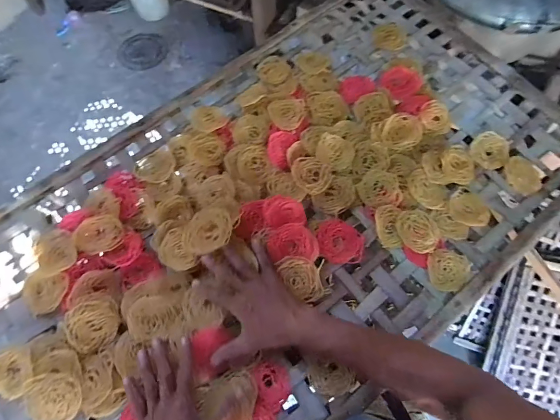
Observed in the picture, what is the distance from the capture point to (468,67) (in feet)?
2.18

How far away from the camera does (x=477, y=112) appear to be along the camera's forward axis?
2.088 feet

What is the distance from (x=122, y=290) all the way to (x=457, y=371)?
47.5 centimetres

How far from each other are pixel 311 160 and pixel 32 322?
0.51 m

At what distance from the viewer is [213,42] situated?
1.83 m

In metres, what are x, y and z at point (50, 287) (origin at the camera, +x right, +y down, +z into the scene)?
(-0.347, 0.117, 0.532)

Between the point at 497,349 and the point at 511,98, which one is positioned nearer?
the point at 511,98

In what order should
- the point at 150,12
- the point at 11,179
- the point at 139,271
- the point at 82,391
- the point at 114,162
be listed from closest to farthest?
the point at 82,391 < the point at 139,271 < the point at 114,162 < the point at 11,179 < the point at 150,12

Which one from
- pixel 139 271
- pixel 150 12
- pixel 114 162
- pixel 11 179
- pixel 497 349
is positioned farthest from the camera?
pixel 150 12

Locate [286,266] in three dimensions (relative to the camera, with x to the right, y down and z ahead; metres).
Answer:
(0.010, 0.086, 0.529)

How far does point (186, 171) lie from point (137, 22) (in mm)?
1687

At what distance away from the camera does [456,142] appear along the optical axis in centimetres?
62.3

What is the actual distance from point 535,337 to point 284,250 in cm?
97.9

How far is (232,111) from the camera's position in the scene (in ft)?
2.16

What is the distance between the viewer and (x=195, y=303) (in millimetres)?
519

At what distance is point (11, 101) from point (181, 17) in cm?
93.0

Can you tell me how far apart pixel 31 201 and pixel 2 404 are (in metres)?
0.30

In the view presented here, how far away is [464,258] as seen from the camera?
0.53 m

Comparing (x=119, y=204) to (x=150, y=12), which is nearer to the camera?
(x=119, y=204)

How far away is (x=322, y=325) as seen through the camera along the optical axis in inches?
17.89

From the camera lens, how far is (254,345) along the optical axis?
0.47 meters

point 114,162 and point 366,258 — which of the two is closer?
point 366,258

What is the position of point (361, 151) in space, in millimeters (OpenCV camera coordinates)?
(144, -104, 613)
